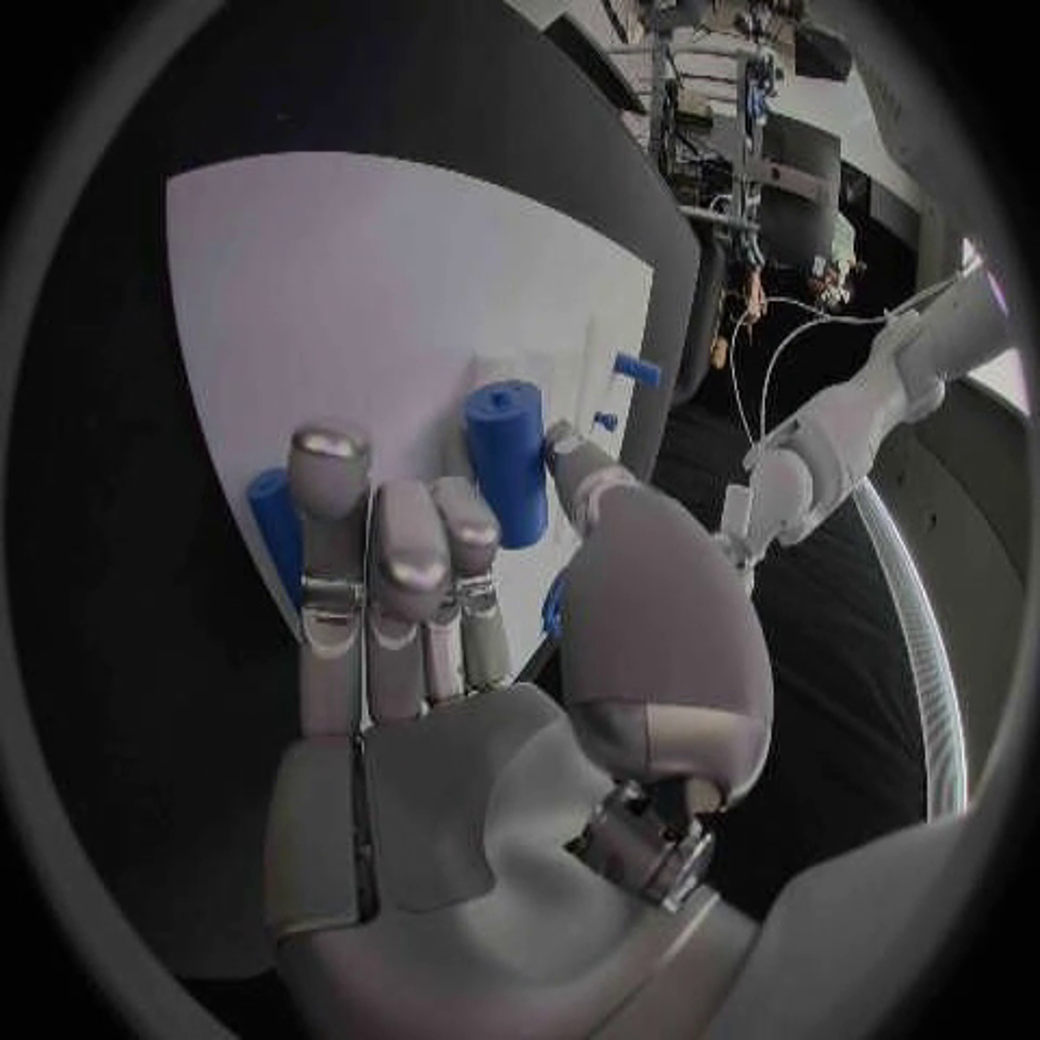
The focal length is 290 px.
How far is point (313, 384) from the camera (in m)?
0.076
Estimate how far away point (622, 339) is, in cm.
24.5
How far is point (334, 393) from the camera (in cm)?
8.3
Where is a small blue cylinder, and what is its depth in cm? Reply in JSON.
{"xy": [269, 497], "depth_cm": 6.5}
